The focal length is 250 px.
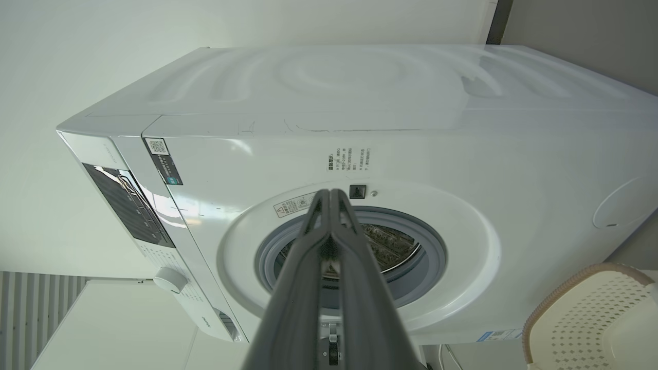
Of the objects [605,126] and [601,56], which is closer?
[605,126]

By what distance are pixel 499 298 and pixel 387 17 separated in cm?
76.0

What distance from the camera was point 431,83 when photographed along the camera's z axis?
0.400m

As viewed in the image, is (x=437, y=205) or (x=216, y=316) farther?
(x=216, y=316)

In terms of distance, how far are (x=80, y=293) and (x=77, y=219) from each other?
56.0 cm

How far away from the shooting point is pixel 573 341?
44.7 centimetres

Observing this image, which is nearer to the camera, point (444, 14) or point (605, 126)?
point (605, 126)

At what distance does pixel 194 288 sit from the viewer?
0.475 meters

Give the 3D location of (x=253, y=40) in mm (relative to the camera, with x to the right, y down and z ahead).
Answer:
(-224, -422, 752)

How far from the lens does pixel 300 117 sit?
29.7cm

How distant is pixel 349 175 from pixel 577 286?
0.400 m

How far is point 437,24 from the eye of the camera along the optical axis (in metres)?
0.728

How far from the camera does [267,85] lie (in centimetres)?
39.6

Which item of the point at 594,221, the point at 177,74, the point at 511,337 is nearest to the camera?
the point at 594,221

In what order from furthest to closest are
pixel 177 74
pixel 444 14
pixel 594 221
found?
pixel 444 14
pixel 177 74
pixel 594 221

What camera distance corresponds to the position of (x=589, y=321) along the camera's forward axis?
429 millimetres

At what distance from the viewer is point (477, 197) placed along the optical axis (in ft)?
1.066

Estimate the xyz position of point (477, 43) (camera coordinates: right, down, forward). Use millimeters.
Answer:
(453, -419, 756)

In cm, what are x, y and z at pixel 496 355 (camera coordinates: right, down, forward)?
(51.9, 53.8, 75.5)

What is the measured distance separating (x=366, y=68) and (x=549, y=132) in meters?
0.310

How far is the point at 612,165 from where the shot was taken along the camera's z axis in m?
0.298

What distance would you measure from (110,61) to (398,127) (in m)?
0.976

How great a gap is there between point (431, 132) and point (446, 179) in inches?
2.73
